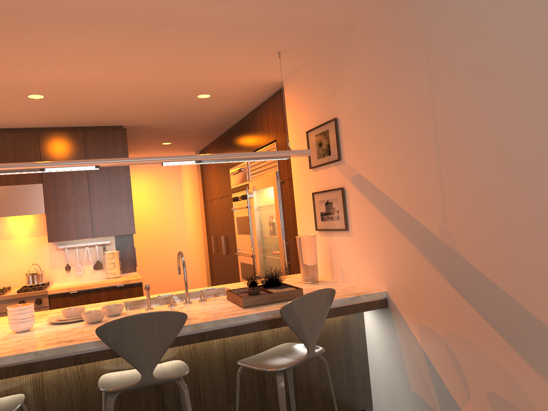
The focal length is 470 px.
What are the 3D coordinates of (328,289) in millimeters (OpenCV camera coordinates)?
(283, 432, 2446)

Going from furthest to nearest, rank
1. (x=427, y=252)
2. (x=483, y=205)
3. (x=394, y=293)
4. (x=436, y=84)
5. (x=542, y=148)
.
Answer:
(x=394, y=293)
(x=427, y=252)
(x=436, y=84)
(x=483, y=205)
(x=542, y=148)

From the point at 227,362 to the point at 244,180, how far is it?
9.65ft

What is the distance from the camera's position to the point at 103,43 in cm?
291

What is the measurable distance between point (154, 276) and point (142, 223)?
3.39ft

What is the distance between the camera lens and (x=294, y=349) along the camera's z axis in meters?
2.70

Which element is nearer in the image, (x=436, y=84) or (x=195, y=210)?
(x=436, y=84)

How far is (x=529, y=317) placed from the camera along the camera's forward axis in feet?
6.35

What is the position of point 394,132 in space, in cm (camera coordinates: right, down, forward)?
(68, -41, 269)

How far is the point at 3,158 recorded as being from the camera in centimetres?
486

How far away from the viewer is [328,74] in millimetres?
3355

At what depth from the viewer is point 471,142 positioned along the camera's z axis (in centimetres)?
215

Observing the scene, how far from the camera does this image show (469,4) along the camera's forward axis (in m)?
2.09

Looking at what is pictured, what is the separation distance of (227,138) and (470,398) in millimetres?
4511

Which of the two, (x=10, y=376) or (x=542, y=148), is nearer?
(x=542, y=148)

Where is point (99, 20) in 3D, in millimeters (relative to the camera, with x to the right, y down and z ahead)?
(-953, -1012, 2589)

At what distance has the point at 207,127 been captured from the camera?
5887 millimetres

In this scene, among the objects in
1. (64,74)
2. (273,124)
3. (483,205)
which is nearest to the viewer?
(483,205)

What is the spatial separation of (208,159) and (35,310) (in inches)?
107

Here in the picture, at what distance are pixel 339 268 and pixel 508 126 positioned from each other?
1.76m

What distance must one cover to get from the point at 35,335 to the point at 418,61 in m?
2.50

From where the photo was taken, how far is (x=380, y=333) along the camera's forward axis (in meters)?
3.00

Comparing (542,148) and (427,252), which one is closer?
(542,148)
